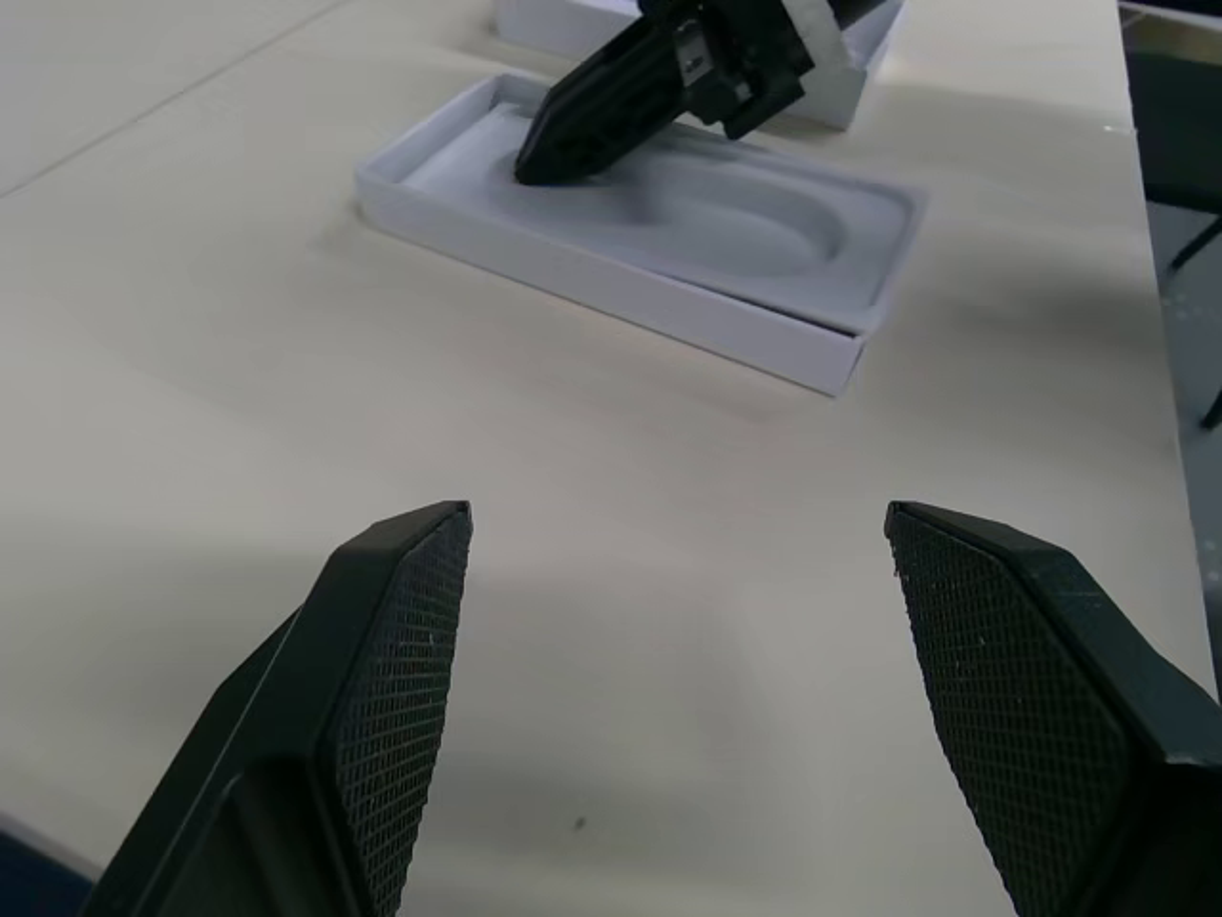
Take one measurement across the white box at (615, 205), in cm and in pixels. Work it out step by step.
True size ≈ 17.3 cm
Edge pixels: (406, 134), (890, 299)
Size in pixels = √((890 - 406)² + (299 - 134)²) = 511 px
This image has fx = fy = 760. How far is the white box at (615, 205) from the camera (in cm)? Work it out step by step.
Depth = focal length × true size / size in pixels = 760 × 17.3 / 511 = 25.7 cm
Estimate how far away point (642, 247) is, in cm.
24.4
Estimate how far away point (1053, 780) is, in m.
0.07
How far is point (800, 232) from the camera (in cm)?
25.9
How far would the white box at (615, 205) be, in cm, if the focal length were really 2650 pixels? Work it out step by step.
Depth = focal length × true size / size in pixels = 2650 × 17.3 / 511 = 89.7 cm
